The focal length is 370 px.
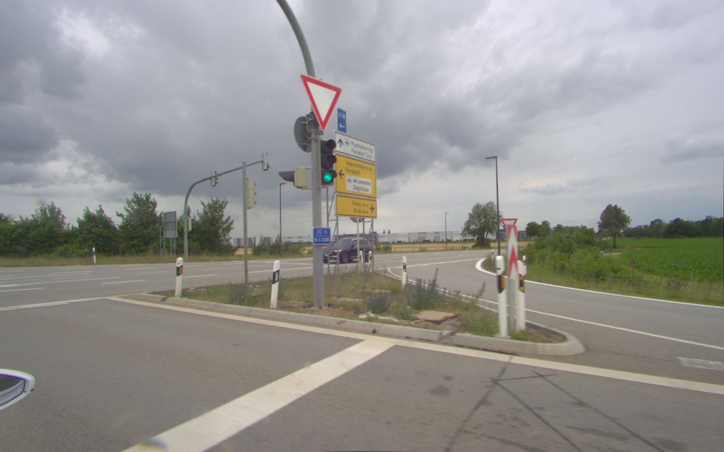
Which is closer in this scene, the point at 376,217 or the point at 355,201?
the point at 355,201

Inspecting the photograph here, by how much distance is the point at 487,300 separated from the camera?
30.4ft

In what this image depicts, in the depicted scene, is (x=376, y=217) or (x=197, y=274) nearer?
(x=376, y=217)

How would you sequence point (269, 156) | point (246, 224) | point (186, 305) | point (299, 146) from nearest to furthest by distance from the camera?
point (299, 146) < point (186, 305) < point (246, 224) < point (269, 156)

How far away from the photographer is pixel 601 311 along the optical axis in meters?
7.86

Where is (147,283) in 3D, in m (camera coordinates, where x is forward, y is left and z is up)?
(12.92, 7.51, -1.71)

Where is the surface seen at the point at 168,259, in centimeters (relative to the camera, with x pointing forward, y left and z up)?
(2667, 1396, -187)

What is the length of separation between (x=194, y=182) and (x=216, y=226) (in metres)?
11.7

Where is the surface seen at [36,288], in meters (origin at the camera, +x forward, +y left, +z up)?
(11.43, 10.05, -1.65)

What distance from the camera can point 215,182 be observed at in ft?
86.9

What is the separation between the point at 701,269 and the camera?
28667mm

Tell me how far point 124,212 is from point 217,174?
19.6 meters

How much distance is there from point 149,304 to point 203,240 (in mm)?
31264

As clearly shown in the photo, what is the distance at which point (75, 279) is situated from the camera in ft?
46.2

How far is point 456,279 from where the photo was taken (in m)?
15.9

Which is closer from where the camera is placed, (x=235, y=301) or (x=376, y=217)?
(x=235, y=301)

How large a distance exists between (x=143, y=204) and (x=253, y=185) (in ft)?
110

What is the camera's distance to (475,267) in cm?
2441

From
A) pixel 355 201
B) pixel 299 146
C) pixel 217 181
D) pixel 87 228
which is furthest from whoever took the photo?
pixel 87 228

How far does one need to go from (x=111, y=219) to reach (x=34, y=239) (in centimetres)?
613

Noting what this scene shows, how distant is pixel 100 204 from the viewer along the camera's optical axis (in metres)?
37.0

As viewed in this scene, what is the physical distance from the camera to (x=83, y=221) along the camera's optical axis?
121 ft

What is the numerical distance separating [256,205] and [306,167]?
481 cm
